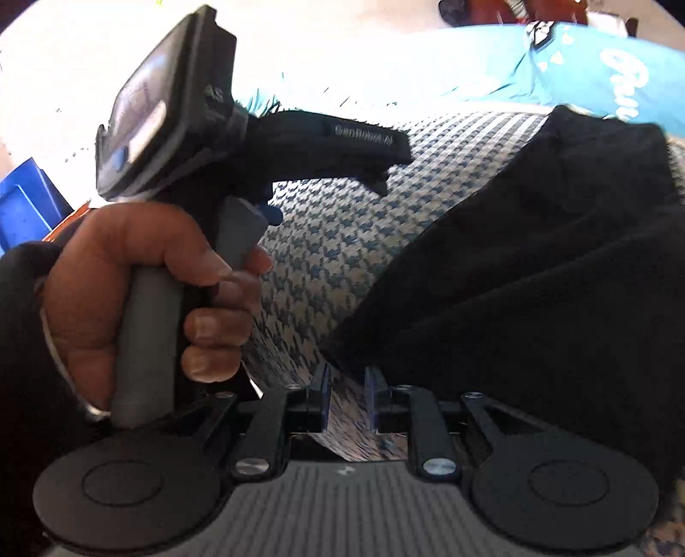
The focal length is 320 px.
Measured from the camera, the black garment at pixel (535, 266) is 17.2cm away.
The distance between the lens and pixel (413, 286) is 19.3cm.
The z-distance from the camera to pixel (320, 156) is 13.2cm.
